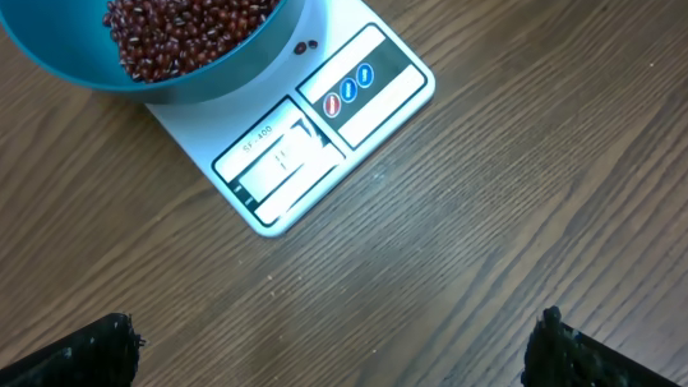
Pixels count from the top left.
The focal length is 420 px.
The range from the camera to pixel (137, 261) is 27.8 centimeters.
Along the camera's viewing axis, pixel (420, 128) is 27.8 centimeters out.
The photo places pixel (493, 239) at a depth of 26.2 centimeters.
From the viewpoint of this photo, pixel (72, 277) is 28.0 centimeters away.
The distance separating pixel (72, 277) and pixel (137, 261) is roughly 4.8 centimeters.
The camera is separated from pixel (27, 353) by 27.3 centimeters.
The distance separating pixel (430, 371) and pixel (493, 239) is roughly 9.0 centimeters.
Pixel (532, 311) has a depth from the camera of 25.4 centimeters.
